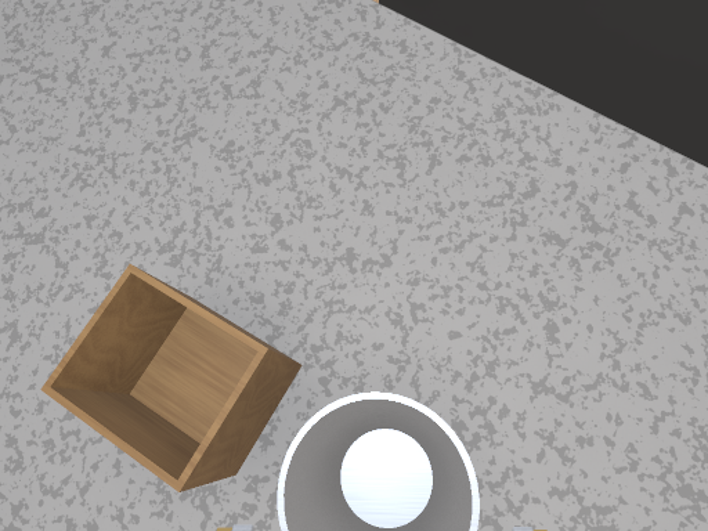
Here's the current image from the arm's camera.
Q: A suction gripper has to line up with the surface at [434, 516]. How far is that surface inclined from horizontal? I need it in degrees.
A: approx. 79°
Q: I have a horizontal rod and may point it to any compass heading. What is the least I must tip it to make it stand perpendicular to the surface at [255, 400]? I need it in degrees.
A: approx. 0°
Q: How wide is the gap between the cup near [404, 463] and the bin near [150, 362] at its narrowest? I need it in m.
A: approx. 0.025 m
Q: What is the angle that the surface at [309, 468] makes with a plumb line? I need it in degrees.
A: approx. 10°
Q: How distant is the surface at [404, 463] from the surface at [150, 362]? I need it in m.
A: approx. 0.128 m
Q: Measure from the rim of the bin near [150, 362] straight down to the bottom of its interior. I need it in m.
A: approx. 0.054 m
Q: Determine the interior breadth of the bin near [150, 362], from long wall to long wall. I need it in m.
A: approx. 0.050 m
